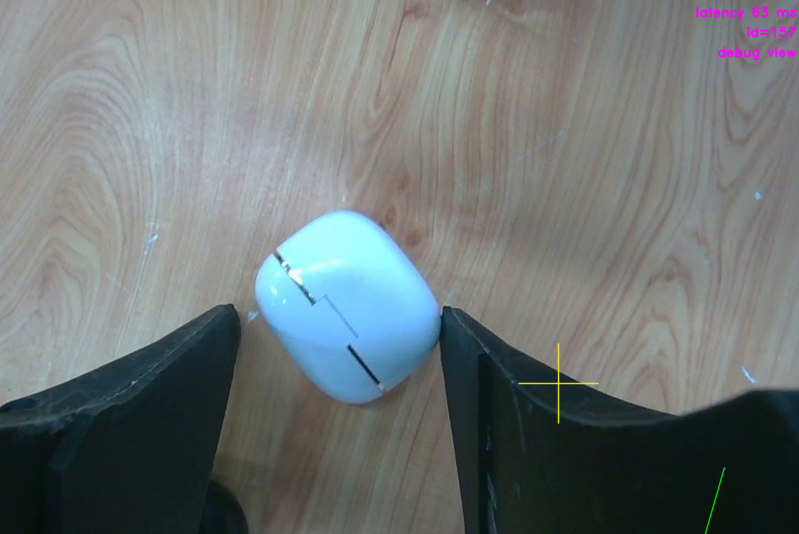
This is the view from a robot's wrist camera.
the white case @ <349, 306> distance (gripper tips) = 20mm.
